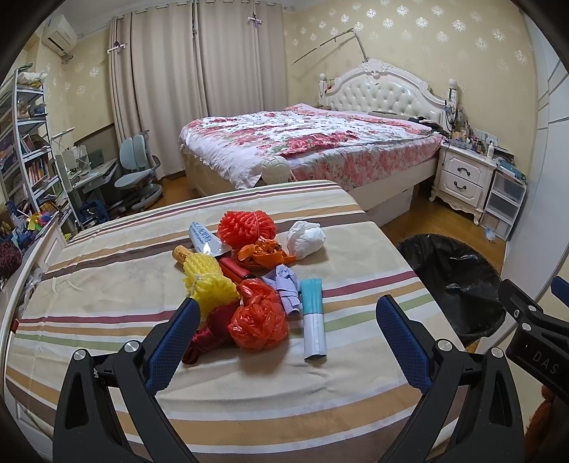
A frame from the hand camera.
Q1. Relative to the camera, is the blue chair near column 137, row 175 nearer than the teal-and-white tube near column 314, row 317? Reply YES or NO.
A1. NO.

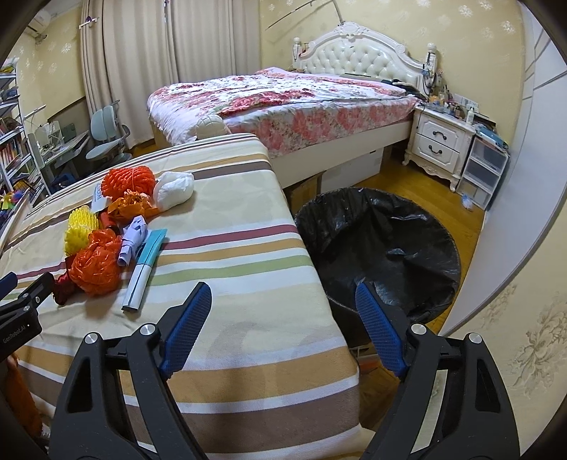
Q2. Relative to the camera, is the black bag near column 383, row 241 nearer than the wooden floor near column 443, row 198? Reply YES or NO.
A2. YES.

